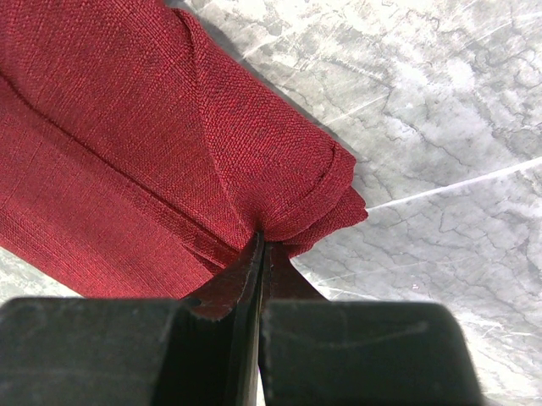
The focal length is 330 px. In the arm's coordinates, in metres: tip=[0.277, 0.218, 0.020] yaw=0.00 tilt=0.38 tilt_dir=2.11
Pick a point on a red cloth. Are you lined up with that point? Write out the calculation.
Red cloth: at (147, 154)
Where the gripper would land: (267, 236)
Gap right in the picture ≈ -0.050 m
Gap up in the picture ≈ 0.038 m
Picture right, in the arm's axes = (cos(yaw), sin(yaw)) = (cos(0.00), sin(0.00)) = (1.000, 0.000)
Picture up, in the arm's axes = (-sin(yaw), cos(yaw)) = (0.000, 1.000)
Move = gap right × picture right + gap up × picture up = -0.050 × (1.000, 0.000) + 0.038 × (0.000, 1.000) = (-0.050, 0.038) m
Target = tip + move = (0.277, 0.218) + (-0.050, 0.038) = (0.227, 0.256) m
Distance to move = √((-0.050)² + 0.038²) = 0.063 m
Lined up (within 0.02 m)? 0.063 ≥ 0.02, so no
